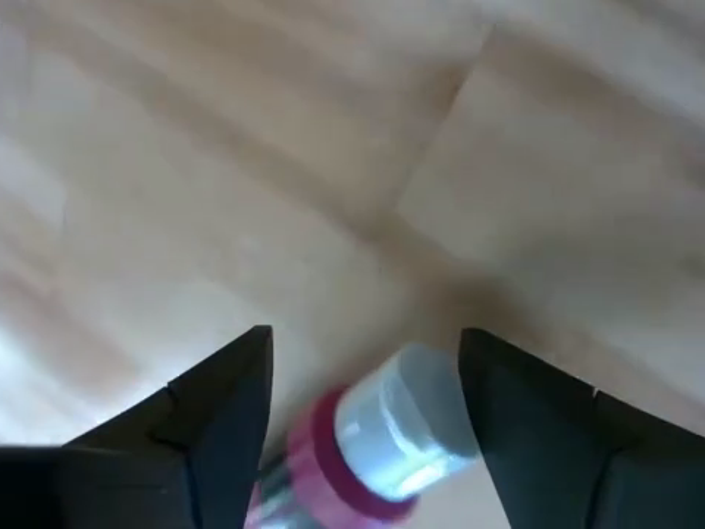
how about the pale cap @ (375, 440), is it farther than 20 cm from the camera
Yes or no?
No
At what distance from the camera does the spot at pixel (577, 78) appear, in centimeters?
8.6 cm
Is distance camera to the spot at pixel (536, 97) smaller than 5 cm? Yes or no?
No
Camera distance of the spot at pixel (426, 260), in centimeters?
10.7 cm
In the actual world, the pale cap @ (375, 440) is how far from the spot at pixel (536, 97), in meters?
0.075 m
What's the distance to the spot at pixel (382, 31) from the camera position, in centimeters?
9.4 cm
